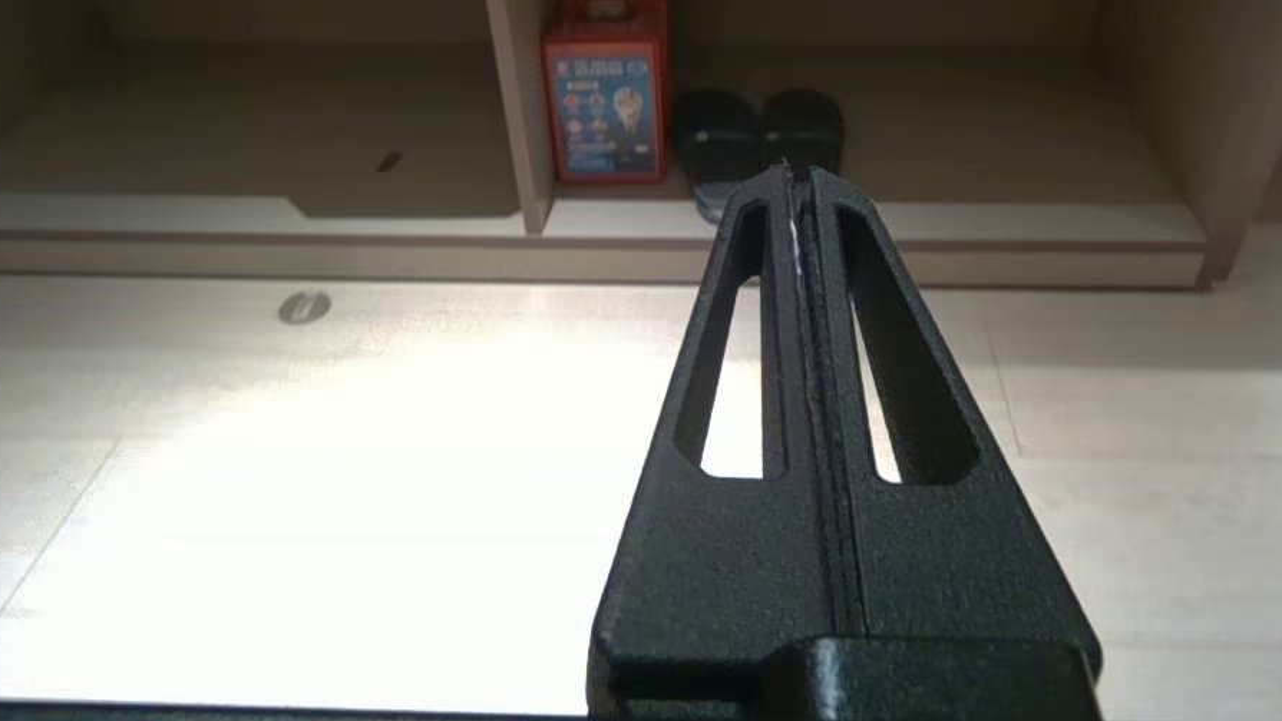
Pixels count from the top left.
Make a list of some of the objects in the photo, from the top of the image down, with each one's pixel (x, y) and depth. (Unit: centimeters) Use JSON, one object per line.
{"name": "black slipper", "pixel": [803, 128], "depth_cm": 122.2}
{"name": "black slipper", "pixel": [716, 136], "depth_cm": 120.1}

